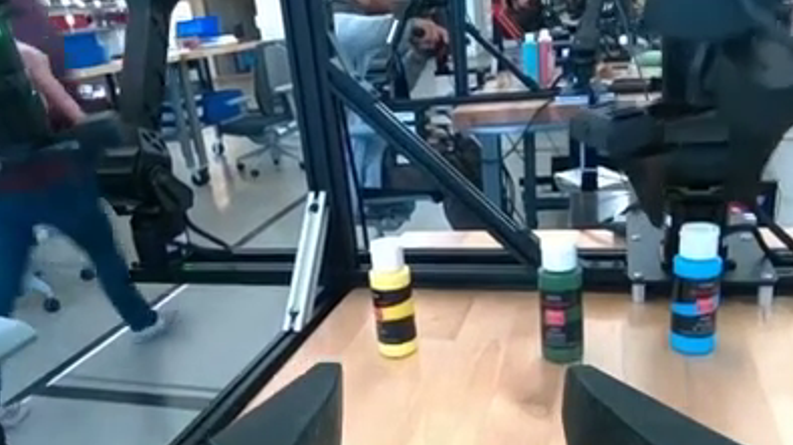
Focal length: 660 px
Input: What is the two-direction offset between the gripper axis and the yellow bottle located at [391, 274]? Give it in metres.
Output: left by 0.018 m and down by 0.128 m
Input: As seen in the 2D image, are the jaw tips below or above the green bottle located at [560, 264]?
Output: below
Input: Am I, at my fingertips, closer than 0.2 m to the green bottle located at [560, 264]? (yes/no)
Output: no
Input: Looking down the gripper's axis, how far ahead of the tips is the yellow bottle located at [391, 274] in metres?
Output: around 0.407 m
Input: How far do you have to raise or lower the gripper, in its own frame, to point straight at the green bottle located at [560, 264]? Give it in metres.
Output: down by 0.107 m
